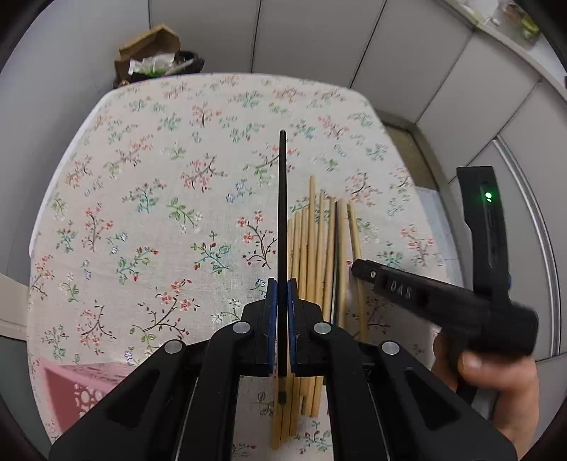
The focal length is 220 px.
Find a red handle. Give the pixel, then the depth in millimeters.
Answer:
Not found.
